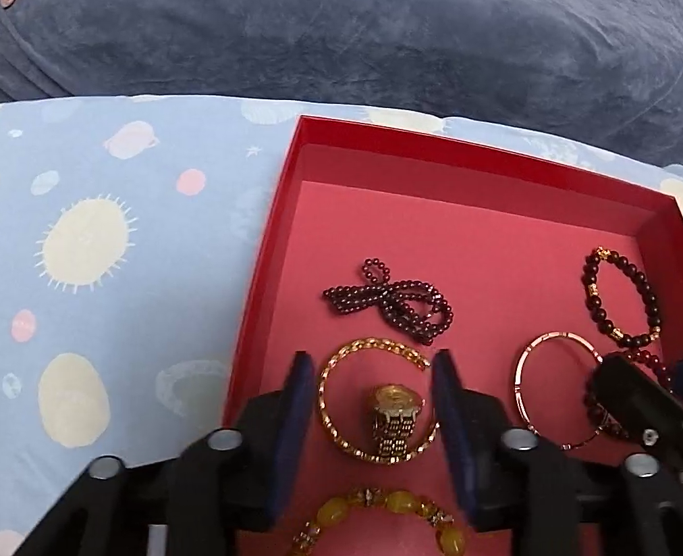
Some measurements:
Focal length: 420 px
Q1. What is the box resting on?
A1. A light blue patterned cloth

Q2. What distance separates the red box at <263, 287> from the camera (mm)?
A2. 169

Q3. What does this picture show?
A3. A gripper's black jaws reach over an open red box holding beaded bracelets, bangles and a gold watch.

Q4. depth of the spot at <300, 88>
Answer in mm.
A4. 661

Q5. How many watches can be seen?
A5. There is one watch.

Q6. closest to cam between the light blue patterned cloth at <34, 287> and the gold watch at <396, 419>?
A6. gold watch

